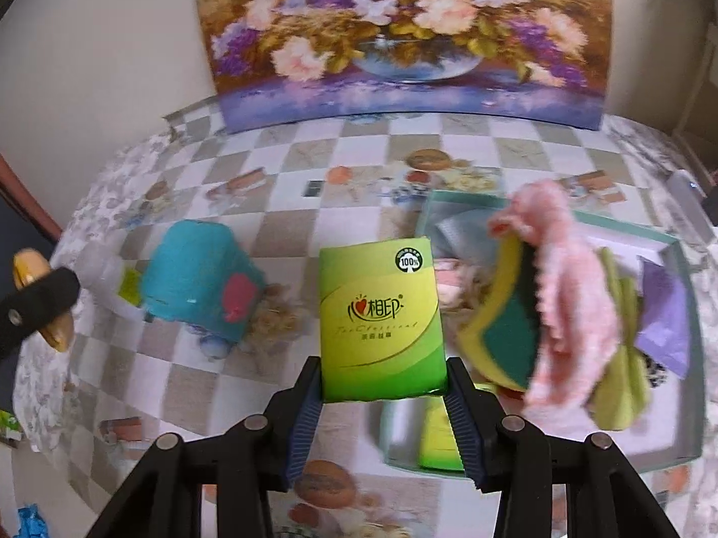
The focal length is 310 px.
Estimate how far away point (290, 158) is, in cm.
37.0
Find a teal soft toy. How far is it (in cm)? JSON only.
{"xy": [199, 276], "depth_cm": 19.4}
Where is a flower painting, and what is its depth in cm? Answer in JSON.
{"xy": [405, 24], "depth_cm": 29.1}
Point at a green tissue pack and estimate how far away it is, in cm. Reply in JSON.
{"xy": [381, 321], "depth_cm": 11.5}
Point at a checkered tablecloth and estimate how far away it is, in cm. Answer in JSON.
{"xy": [285, 210], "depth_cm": 32.7}
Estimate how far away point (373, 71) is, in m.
0.346
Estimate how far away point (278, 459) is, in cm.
6.8
